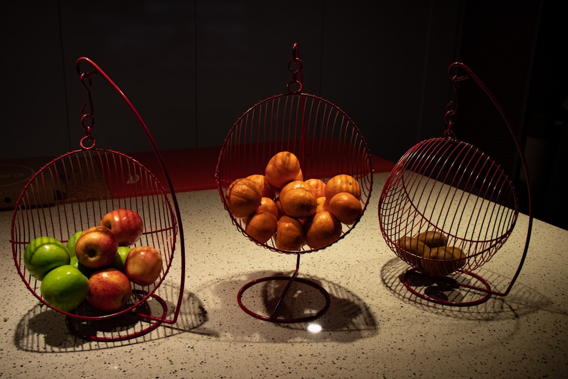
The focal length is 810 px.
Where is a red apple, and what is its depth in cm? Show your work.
Pixel: (124, 225)
Edge pixels: (105, 214), (140, 236)
Size in the image = sqrt((140 - 105)^2 + (236 - 214)^2) = 41 px
True size ≈ 6.1 cm
Distance = focal length * true size / size in the image = 810 * 6.1 / 41 = 120.5 cm
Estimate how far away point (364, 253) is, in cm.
151.1
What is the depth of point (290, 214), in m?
1.20
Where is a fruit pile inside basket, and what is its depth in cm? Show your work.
Pixel: (94, 263)
Edge pixels: (33, 277), (157, 250)
Size in the image = sqrt((157 - 33)^2 + (277 - 250)^2) = 127 px
True size ≈ 18.3 cm
Distance = focal length * true size / size in the image = 810 * 18.3 / 127 = 116.7 cm
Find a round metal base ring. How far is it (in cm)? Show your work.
Pixel: (115, 321)
Edge pixels: (70, 332), (164, 317)
Size in the image = sqrt((164 - 70)^2 + (332 - 317)^2) = 95 px
True size ≈ 14.4 cm
Distance = focal length * true size / size in the image = 810 * 14.4 / 95 = 122.8 cm
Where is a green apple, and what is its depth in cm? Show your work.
Pixel: (65, 287)
Edge pixels: (41, 294), (88, 280)
Size in the image = sqrt((88 - 41)^2 + (294 - 280)^2) = 49 px
True size ≈ 6.8 cm
Distance = focal length * true size / size in the image = 810 * 6.8 / 49 = 112.4 cm
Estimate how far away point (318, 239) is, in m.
1.20
